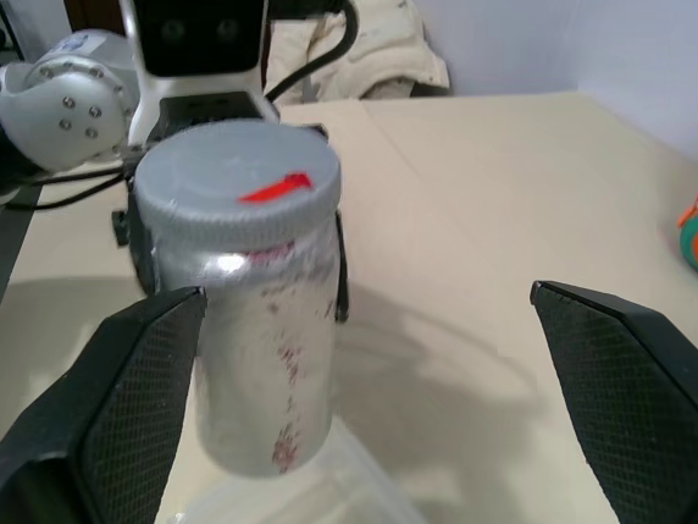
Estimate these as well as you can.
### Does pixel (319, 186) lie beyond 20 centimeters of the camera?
no

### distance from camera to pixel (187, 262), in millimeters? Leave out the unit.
104

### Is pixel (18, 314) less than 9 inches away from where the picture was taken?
no

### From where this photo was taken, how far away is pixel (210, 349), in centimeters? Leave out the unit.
11.6

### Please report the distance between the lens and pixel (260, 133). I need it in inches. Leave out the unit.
4.9

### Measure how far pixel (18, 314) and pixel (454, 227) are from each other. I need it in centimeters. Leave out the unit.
36.1

